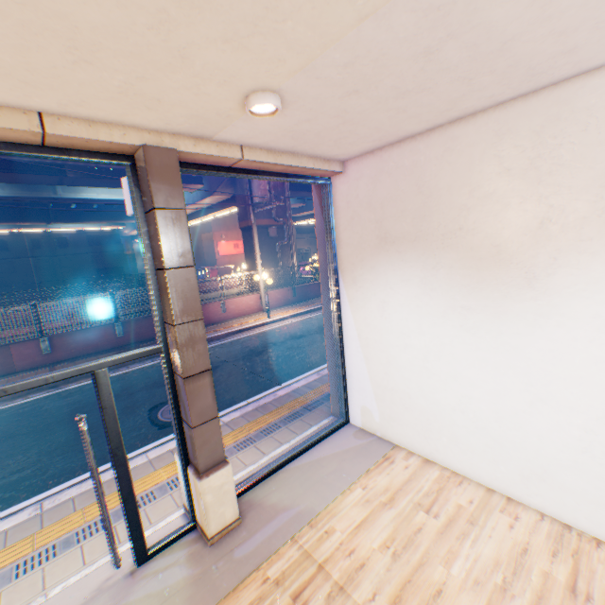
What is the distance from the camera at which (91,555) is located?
135 inches

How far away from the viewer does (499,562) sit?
116 inches

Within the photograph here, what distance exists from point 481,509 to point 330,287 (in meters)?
3.55

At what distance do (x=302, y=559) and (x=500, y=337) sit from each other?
3.20 metres

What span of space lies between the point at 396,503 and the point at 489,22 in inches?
180

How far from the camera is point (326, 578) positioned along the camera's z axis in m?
2.97

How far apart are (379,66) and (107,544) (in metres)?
5.52

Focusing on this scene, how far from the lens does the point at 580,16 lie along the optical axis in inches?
72.1

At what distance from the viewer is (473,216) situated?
338cm

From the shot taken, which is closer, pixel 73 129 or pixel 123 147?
pixel 73 129

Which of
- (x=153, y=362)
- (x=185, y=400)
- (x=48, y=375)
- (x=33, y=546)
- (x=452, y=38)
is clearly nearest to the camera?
(x=452, y=38)

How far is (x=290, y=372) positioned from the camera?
8.53 meters

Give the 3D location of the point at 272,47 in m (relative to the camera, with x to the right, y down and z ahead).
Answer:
(-0.18, -1.55, 1.84)

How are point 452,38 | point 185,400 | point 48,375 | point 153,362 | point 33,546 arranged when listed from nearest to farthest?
point 452,38
point 48,375
point 185,400
point 33,546
point 153,362

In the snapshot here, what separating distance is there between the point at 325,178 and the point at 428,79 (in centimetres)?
242

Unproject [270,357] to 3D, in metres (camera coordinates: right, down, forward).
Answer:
(-1.04, 1.81, 9.91)

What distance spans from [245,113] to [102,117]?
3.81ft

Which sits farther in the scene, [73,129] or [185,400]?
[185,400]

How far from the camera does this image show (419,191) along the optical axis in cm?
379

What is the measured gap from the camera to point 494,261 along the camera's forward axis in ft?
10.9

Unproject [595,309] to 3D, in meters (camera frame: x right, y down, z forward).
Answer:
(2.69, 0.07, 2.78)

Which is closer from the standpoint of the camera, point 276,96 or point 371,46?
point 371,46

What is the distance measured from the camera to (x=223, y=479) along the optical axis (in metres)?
3.47
